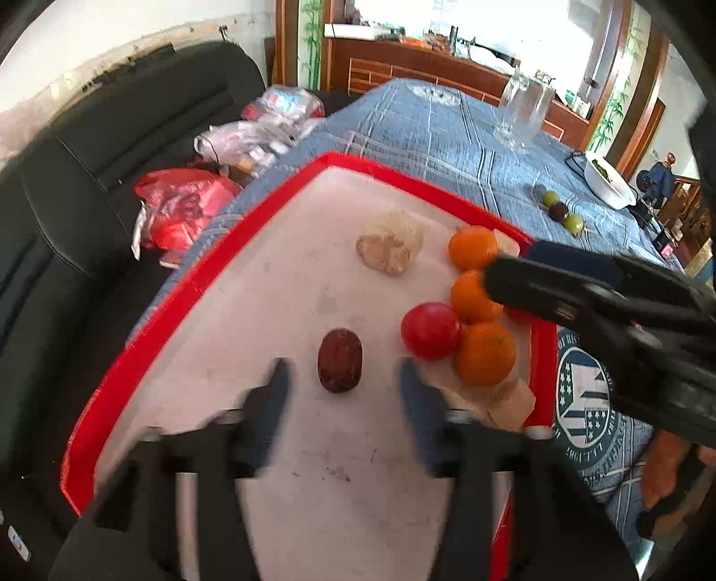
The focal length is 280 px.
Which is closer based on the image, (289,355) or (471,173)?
(289,355)

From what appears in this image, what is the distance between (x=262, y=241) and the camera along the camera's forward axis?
169 mm

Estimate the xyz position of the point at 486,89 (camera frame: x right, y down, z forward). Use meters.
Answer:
(0.558, -0.802, 0.752)

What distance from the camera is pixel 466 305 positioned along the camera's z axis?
0.476 ft

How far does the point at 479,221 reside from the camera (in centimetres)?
19.7

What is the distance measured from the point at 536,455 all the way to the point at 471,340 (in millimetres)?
78

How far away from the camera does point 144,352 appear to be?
0.104m

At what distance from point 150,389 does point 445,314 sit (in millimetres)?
156

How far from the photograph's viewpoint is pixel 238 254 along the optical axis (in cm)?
15.5

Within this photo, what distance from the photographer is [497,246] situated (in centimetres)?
18.0

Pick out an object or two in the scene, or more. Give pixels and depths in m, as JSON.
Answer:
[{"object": "red-rimmed white plastic tray", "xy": [215, 255], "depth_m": 0.135}, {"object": "wrinkled dark-red oval date", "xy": [340, 360], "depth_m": 0.122}]

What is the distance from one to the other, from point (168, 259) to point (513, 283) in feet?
2.235

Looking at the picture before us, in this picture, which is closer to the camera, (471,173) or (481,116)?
(471,173)

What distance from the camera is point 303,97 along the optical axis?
744 mm

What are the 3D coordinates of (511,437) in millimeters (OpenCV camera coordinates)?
(50, 44, 63)

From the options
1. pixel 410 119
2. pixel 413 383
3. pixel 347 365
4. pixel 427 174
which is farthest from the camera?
pixel 410 119

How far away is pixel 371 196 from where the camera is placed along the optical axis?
8.49 inches

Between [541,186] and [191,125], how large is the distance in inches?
37.18
